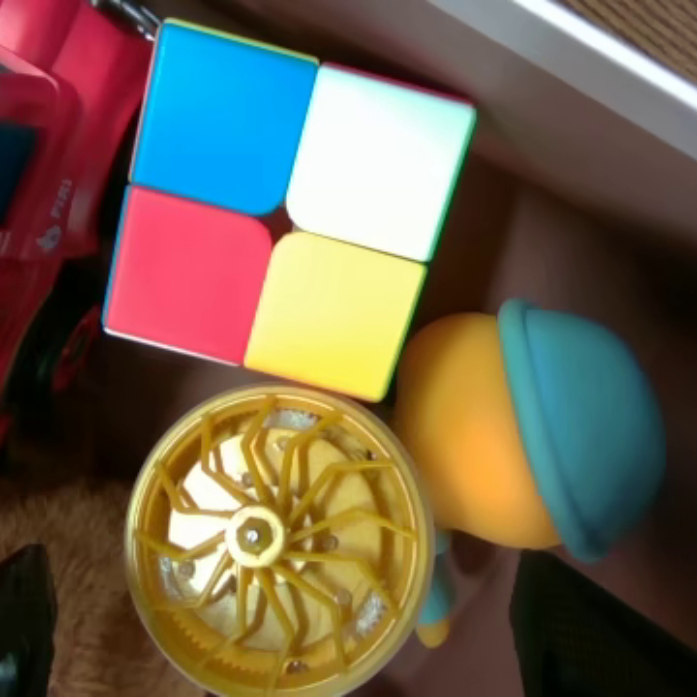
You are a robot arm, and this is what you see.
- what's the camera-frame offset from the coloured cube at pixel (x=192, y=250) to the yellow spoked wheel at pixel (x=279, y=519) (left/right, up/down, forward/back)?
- 14 mm right, 43 mm down and 1 mm forward.
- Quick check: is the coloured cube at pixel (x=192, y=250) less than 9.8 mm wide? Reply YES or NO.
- NO.
